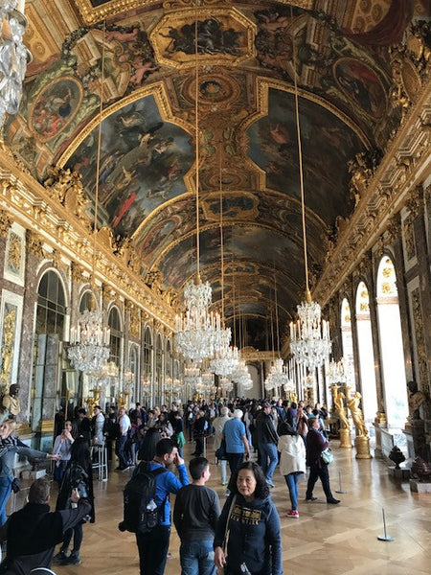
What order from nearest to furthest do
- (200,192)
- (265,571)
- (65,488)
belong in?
(265,571) → (65,488) → (200,192)

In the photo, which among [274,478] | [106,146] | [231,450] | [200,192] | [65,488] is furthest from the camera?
[200,192]

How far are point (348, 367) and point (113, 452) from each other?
8.92m

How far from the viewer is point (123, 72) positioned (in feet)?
38.1

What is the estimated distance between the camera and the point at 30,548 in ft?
8.11

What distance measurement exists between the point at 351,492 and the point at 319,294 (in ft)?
50.9

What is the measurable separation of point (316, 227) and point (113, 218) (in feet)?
28.3

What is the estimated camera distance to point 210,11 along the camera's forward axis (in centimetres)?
1009

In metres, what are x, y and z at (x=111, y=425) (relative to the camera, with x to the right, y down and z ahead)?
(-2.48, 3.31, 10.76)

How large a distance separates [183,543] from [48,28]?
399 inches

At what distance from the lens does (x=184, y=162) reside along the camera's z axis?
16781 millimetres

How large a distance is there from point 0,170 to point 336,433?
46.9 feet

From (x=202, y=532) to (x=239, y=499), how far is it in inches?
17.9

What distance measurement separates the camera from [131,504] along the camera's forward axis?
3178mm

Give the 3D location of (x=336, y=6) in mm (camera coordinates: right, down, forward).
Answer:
(2466, -5722, 9164)

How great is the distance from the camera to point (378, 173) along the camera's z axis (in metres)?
11.0

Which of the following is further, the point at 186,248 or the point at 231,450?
the point at 186,248

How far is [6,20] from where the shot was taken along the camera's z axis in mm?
1903

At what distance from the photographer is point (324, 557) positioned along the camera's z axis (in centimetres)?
464

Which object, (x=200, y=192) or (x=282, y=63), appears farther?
(x=200, y=192)

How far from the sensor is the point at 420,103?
8.23m

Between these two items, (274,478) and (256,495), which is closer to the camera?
(256,495)

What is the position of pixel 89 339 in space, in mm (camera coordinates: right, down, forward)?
(-2739, 1135, 9789)
